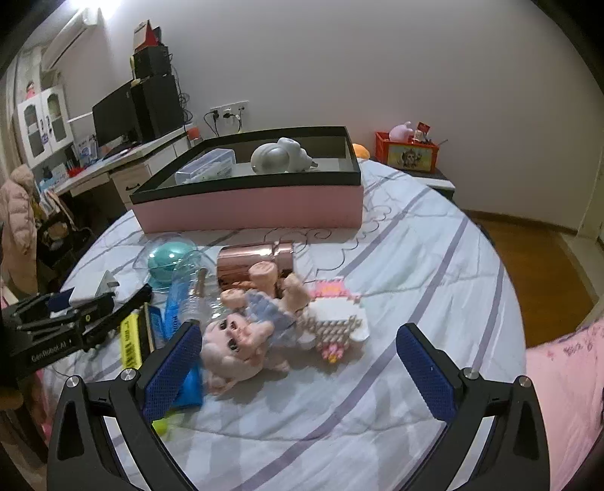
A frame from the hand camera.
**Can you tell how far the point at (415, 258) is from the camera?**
0.180 m

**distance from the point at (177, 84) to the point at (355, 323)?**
1.547 m

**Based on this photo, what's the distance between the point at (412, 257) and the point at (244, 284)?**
0.138 m

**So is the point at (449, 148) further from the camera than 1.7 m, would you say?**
no

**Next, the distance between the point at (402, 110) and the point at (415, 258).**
1.268 m

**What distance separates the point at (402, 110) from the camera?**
1.006 m

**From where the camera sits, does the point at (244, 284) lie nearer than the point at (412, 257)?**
yes

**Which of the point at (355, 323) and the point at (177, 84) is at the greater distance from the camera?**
the point at (177, 84)

